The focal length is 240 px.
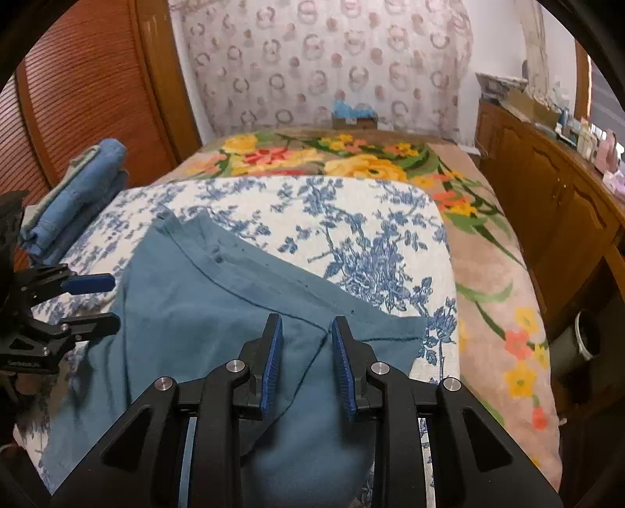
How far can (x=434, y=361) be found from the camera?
0.118 metres

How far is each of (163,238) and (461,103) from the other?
2.081 metres

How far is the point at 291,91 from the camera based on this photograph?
1583mm

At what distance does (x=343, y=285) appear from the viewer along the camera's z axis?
0.167 m

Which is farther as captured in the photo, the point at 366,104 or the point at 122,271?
the point at 366,104

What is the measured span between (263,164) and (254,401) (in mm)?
1041

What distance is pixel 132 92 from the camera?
29.18 inches

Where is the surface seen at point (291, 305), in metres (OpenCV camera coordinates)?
(-0.009, 0.030, 0.154)

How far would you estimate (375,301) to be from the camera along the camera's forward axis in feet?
0.504

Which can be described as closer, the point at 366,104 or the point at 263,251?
the point at 263,251

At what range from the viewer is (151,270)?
0.185 metres

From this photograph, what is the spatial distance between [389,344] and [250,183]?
9.66 inches

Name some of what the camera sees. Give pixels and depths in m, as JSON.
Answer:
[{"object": "pants", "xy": [219, 312], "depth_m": 0.146}, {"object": "flowered blanket", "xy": [351, 156], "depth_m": 0.940}]

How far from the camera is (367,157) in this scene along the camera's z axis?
0.920 m

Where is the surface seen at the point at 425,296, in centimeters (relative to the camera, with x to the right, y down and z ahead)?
(8.2, 2.6, 14.9)

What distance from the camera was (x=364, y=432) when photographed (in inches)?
3.74

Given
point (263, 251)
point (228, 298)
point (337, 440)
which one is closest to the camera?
point (337, 440)

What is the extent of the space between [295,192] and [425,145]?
106.2cm
